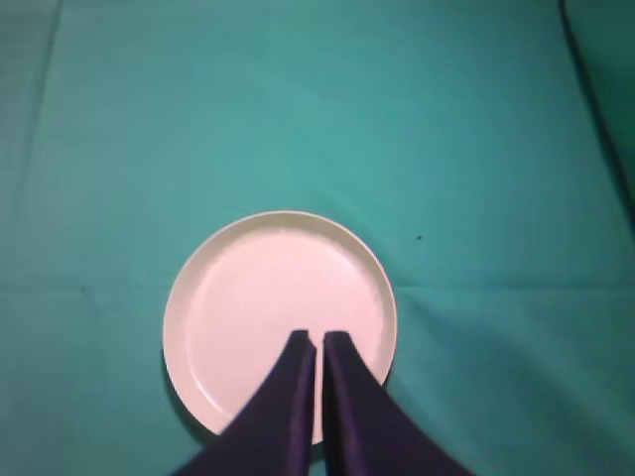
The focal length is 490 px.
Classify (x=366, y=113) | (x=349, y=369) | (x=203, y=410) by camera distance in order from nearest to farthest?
(x=349, y=369)
(x=203, y=410)
(x=366, y=113)

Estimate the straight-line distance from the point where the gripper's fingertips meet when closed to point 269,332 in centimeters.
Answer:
31.4

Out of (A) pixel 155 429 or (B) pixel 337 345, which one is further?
(A) pixel 155 429

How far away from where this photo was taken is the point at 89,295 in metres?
0.471

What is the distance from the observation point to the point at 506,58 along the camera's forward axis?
53.9cm

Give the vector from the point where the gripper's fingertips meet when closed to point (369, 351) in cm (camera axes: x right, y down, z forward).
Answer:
(4.3, 8.6, 29.0)

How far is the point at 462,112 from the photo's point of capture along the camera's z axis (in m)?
0.518

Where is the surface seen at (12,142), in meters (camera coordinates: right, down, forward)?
(-0.347, -0.088, 0.554)

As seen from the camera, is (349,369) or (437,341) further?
(437,341)

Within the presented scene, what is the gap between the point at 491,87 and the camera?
0.526m

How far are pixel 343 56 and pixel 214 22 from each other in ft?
0.552

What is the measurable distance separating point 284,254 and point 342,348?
1.160 ft

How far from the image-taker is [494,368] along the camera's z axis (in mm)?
417

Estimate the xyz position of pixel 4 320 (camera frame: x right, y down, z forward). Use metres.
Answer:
(-0.299, 0.096, 0.466)

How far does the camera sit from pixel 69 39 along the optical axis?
1.995 feet

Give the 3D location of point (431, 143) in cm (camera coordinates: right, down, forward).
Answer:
(11.6, -8.0, 50.7)

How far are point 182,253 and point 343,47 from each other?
0.976 feet

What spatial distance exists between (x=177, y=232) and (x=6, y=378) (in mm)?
197

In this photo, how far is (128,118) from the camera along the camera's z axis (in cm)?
55.4

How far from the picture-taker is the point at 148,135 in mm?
542

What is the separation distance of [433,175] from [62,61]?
0.462 m

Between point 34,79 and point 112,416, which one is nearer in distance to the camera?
point 112,416

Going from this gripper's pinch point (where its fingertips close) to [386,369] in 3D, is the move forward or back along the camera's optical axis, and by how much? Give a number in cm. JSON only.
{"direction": "forward", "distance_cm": 27.6}

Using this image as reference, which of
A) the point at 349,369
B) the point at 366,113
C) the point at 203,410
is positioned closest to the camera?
the point at 349,369

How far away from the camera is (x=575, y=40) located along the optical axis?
0.529 m

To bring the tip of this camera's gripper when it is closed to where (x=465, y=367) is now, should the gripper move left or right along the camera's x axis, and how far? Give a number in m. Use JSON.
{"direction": "right", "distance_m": 0.126}

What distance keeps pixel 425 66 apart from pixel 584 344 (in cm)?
32.4
